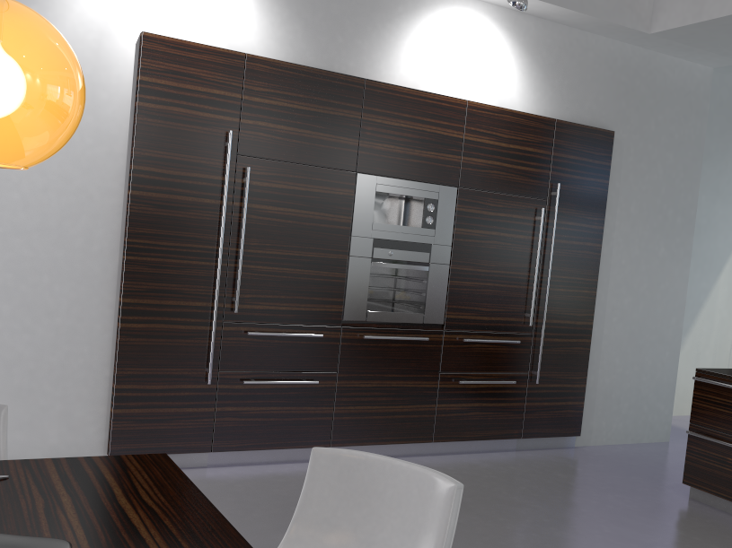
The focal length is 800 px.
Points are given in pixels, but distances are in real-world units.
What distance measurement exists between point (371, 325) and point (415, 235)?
676mm

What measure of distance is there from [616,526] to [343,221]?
2443mm

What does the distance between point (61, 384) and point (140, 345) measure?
0.47 metres

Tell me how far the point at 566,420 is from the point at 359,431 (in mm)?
1821

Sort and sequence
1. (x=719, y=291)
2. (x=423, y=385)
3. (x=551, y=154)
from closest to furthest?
(x=423, y=385) → (x=551, y=154) → (x=719, y=291)

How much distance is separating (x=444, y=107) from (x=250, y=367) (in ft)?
7.11

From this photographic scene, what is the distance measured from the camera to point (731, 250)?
8305 millimetres

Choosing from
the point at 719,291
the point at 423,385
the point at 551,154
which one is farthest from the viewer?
the point at 719,291

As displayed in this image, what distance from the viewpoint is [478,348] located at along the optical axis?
5699mm

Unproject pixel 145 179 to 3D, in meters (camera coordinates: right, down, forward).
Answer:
(-1.24, -0.53, 4.50)

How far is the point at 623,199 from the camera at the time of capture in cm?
634

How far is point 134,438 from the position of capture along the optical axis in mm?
4584

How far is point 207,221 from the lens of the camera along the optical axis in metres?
4.69

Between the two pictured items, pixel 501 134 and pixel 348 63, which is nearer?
pixel 348 63

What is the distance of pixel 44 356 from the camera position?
4.38 meters

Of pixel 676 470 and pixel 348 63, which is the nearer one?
pixel 348 63

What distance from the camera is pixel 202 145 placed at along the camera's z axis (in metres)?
4.64

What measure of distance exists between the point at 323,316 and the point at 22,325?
5.79 ft

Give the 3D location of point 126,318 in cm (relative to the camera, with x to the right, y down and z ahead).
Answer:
(-136, 25, 451)

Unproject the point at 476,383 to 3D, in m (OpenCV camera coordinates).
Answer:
(0.79, 0.78, 5.66)

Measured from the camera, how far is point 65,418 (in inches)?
175

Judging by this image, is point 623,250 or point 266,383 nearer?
point 266,383

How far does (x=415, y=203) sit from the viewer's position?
5507 mm
